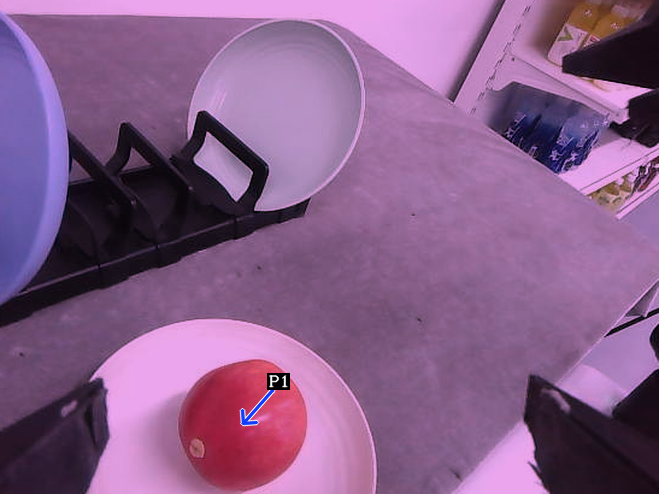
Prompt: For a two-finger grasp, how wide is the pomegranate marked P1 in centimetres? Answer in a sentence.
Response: From the image, the width of the pomegranate marked P1 is estimated at 7.6 cm.

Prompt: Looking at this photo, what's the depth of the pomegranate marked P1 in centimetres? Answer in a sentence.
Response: From where the picture was taken, the pomegranate marked P1 is about 31.5 cm away.

